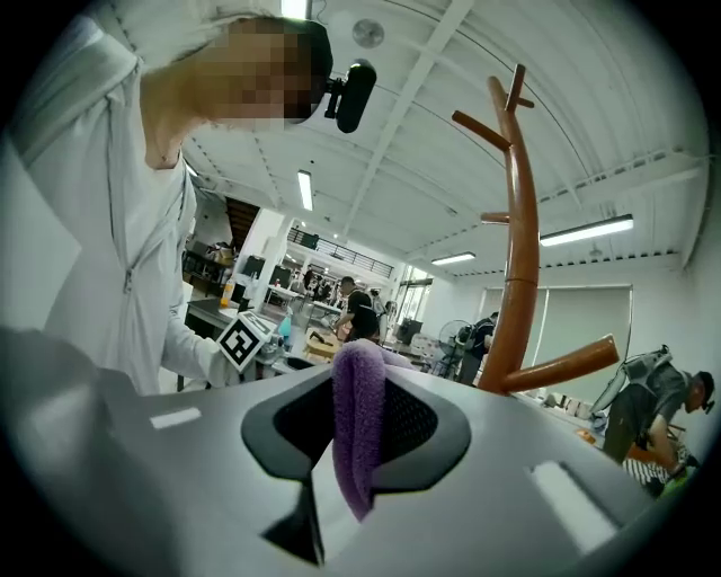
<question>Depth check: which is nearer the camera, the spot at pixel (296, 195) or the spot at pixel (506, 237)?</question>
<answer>The spot at pixel (506, 237)</answer>
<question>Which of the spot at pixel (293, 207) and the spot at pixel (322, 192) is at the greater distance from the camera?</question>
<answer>The spot at pixel (293, 207)</answer>
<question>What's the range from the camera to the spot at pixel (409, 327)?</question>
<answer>4.74 m</answer>
